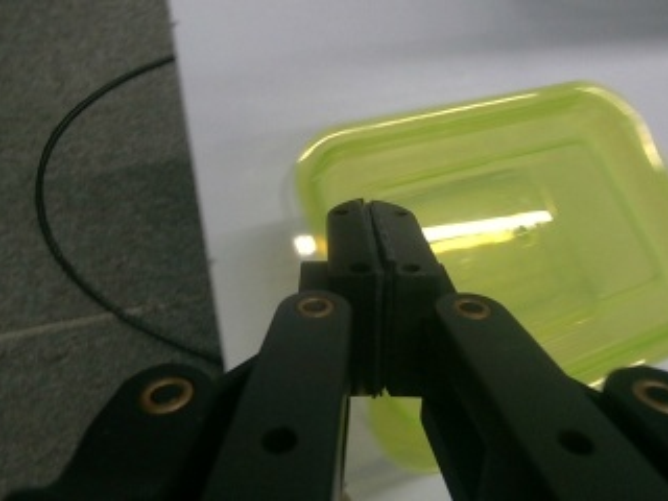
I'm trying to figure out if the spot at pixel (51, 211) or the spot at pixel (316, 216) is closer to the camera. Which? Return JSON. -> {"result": "spot at pixel (316, 216)"}
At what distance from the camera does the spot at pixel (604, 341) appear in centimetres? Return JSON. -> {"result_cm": 20.6}
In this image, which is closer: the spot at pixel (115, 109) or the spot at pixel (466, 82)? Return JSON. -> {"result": "spot at pixel (466, 82)"}
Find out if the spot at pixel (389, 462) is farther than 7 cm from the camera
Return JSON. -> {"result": true}
